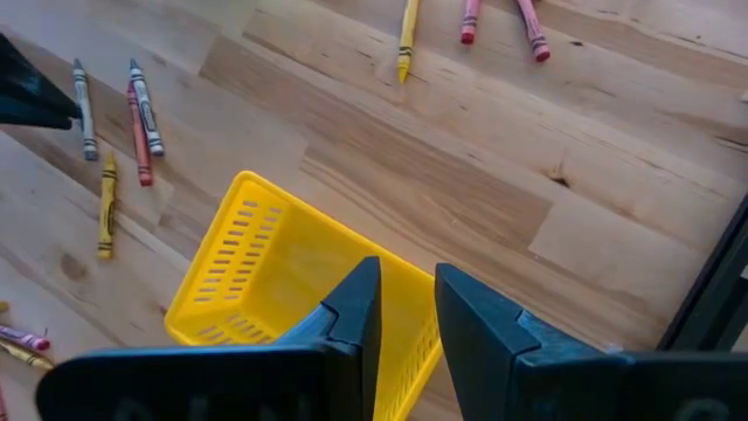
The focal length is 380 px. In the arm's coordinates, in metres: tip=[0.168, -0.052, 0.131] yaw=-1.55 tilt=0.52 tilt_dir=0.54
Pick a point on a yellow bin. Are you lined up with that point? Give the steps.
Yellow bin: pixel (278, 252)
Spot straight below the gripper: (459, 257)
Error right in the image ≈ -0.130 m
Error up in the image ≈ 0.004 m
Image right, in the arm's axes = (cos(yaw), sin(yaw)) = (cos(-1.55), sin(-1.55)) = (0.021, -1.000)
Image up, in the arm's axes = (-sin(yaw), cos(yaw)) = (1.000, 0.021)
Move = error right × image right + error up × image up = -0.130 × (0.021, -1.000) + 0.004 × (1.000, 0.021) = (0.001, 0.130) m
New position = tip + move = (0.168, -0.052) + (0.001, 0.130) = (0.169, 0.078) m
Length of the move = √(0.001² + 0.130²) = 0.130 m
Lined up (within 0.02 m)? 0.130 ≥ 0.02, so no
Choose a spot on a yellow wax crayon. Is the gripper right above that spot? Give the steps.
Yellow wax crayon: pixel (32, 358)
Spot straight below the gripper: (459, 257)
Error right in the image ≈ -0.360 m
Error up in the image ≈ -0.089 m
Image right, in the arm's axes = (cos(yaw), sin(yaw)) = (cos(-1.55), sin(-1.55)) = (0.021, -1.000)
Image up, in the arm's axes = (-sin(yaw), cos(yaw)) = (1.000, 0.021)
Move = error right × image right + error up × image up = -0.360 × (0.021, -1.000) + (-0.089) × (1.000, 0.021) = (-0.097, 0.358) m
New position = tip + move = (0.168, -0.052) + (-0.097, 0.358) = (0.071, 0.306) m
Length of the move = √((-0.097)² + 0.358²) = 0.371 m
Lined up (within 0.02 m)? 0.371 ≥ 0.02, so no
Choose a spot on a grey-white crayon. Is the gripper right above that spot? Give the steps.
Grey-white crayon: pixel (136, 74)
Spot straight below the gripper: (459, 257)
Error right in the image ≈ -0.267 m
Error up in the image ≈ 0.154 m
Image right, in the arm's axes = (cos(yaw), sin(yaw)) = (cos(-1.55), sin(-1.55)) = (0.021, -1.000)
Image up, in the arm's axes = (-sin(yaw), cos(yaw)) = (1.000, 0.021)
Move = error right × image right + error up × image up = -0.267 × (0.021, -1.000) + 0.154 × (1.000, 0.021) = (0.148, 0.270) m
New position = tip + move = (0.168, -0.052) + (0.148, 0.270) = (0.316, 0.218) m
Length of the move = √(0.148² + 0.270²) = 0.308 m
Lined up (within 0.02 m)? 0.308 ≥ 0.02, so no
